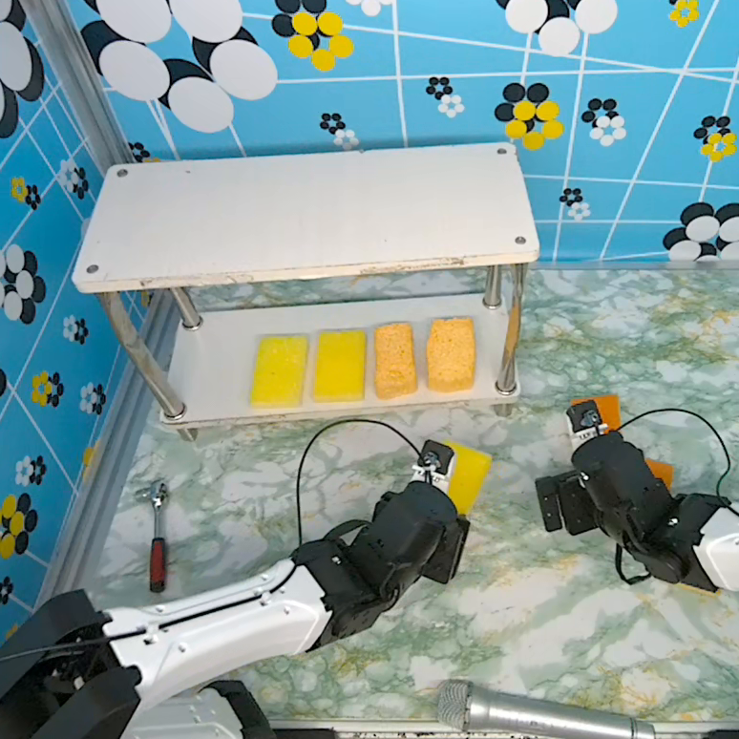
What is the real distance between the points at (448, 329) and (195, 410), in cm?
36.9
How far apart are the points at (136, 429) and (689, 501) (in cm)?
79.3
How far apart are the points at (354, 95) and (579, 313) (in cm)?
49.2
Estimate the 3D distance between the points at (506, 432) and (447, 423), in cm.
8.8
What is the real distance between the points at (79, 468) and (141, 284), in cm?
43.3
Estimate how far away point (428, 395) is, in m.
0.99
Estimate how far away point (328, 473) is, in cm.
98.7
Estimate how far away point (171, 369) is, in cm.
101.4
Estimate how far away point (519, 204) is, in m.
0.82
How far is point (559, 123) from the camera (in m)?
1.07
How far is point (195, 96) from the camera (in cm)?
101.7
